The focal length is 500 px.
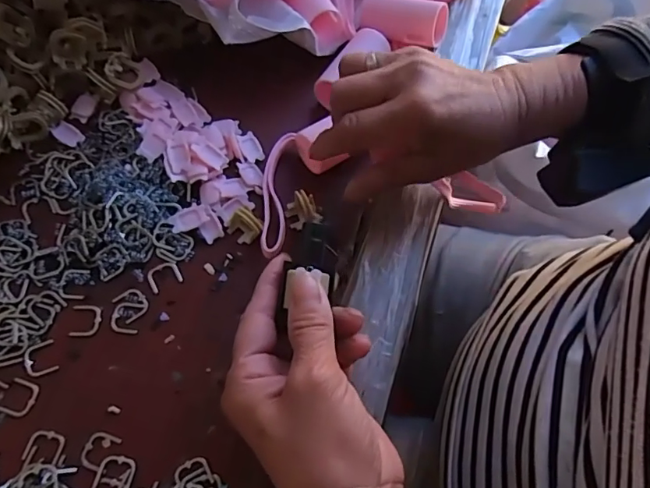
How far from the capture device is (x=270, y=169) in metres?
0.342

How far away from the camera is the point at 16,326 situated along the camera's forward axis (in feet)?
0.952

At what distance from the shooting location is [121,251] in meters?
0.311

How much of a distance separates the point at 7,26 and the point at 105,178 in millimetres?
118

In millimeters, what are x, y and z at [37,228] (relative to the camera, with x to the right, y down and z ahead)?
(-183, -10, 316)

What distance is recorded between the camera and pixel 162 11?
36.3 cm

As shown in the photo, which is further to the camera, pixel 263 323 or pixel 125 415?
pixel 125 415

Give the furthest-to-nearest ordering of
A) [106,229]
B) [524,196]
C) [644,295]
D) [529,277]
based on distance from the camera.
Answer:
[524,196], [529,277], [106,229], [644,295]

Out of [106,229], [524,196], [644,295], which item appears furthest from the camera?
[524,196]

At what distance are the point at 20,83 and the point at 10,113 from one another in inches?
1.02

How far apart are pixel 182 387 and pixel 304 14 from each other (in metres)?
0.264

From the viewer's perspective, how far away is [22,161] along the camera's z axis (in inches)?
13.04

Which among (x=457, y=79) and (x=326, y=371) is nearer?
(x=326, y=371)

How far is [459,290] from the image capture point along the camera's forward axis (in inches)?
16.60

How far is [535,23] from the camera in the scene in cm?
64.9

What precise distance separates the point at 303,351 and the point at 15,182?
0.794 feet

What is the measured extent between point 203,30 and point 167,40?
28mm

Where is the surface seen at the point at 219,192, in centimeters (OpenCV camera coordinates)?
(-7.0, -3.4, 33.0)

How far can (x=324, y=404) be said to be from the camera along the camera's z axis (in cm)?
19.3

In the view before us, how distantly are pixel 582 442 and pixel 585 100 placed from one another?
7.14 inches

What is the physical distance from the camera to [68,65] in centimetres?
33.8

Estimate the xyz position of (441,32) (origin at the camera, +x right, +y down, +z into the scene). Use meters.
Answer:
(0.089, -0.161, 0.378)
